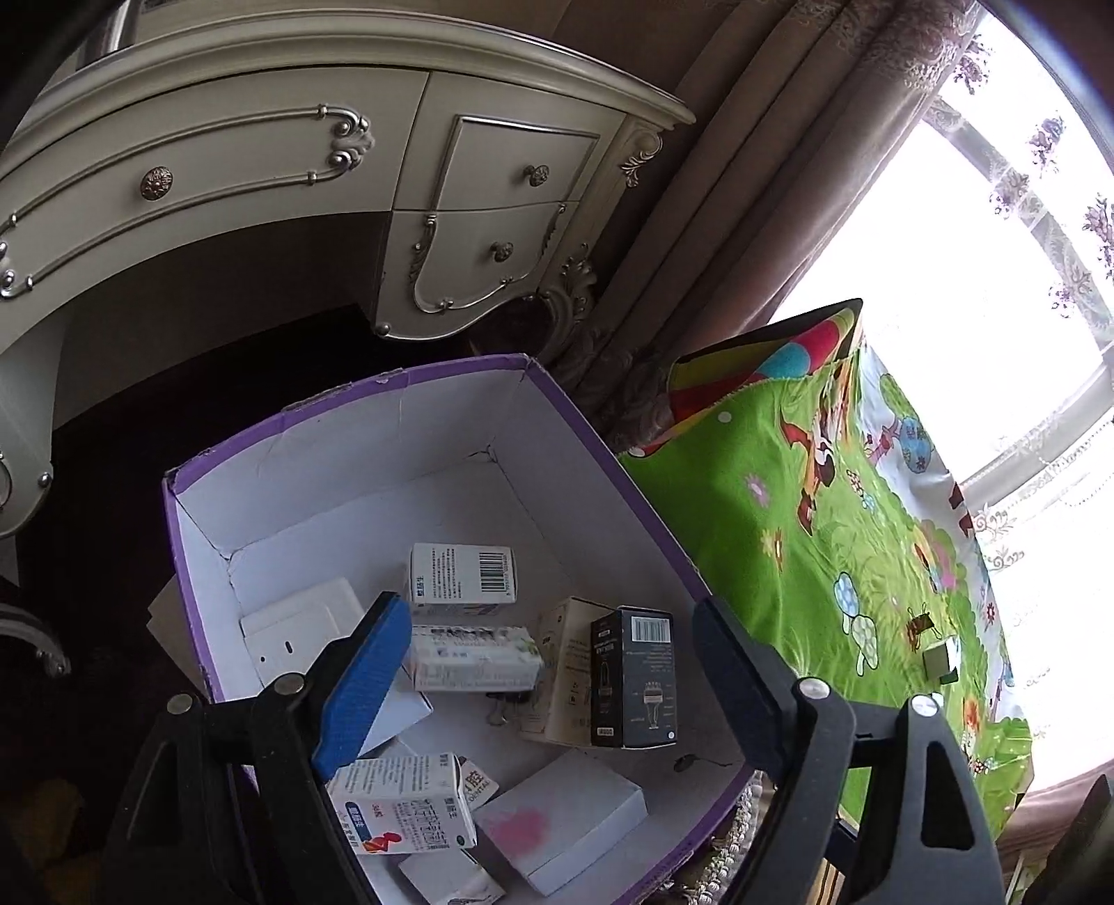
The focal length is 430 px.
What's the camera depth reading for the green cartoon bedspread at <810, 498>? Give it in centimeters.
35 cm.
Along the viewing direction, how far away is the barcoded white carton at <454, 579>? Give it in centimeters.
26 cm.
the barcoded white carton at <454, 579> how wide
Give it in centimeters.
5 cm.
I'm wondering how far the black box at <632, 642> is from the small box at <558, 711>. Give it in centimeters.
6 cm.
